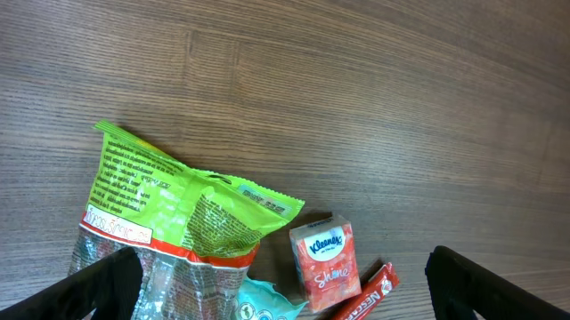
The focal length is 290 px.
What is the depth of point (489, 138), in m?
0.351
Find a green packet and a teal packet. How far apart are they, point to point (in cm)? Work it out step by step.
Green packet: at (175, 209), depth: about 18.3 cm
Teal packet: at (264, 305), depth: about 23.1 cm
Gap in the image plane: about 10.0 cm
Depth gap = 23.1 - 18.3 = 4.8 cm
Straight-line distance = sqrt(gap in the image plane^2 + depth gap^2) = sqrt(10.0^2 + 4.8^2) = 11.1 cm
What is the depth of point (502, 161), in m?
0.366
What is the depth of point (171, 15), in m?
0.208
